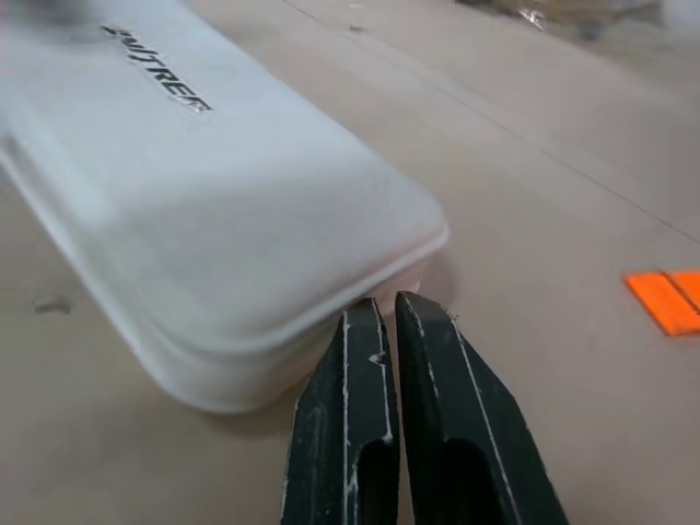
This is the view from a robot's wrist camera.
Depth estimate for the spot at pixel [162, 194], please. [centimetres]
10.2 centimetres
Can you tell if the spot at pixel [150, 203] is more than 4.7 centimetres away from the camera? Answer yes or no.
yes
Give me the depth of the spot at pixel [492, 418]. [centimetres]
6.1 centimetres
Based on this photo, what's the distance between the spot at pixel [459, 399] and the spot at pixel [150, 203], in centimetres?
7.9 centimetres
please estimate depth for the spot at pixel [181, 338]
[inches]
3.3 inches
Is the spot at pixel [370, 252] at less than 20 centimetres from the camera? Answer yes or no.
yes
